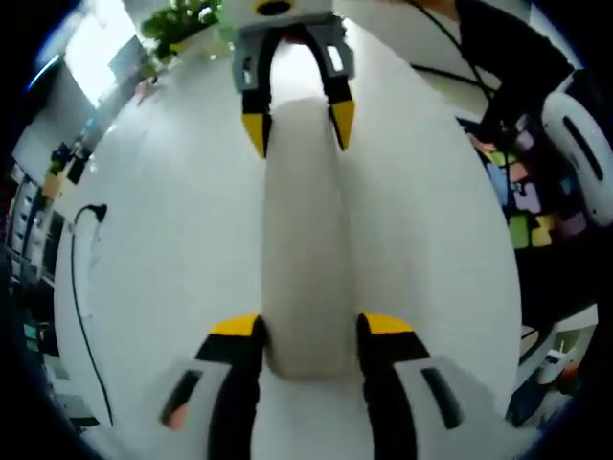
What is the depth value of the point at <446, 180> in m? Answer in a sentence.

The depth is 0.159 metres.

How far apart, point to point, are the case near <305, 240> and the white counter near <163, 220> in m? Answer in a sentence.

My estimate is 0.181 metres.

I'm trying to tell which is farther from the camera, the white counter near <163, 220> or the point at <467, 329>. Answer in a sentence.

The farther one is the white counter near <163, 220>.

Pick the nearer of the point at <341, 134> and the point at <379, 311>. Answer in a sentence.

It looks like the point at <379, 311> is nearer.

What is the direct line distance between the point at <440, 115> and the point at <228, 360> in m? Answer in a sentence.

I'd say 0.318 metres.

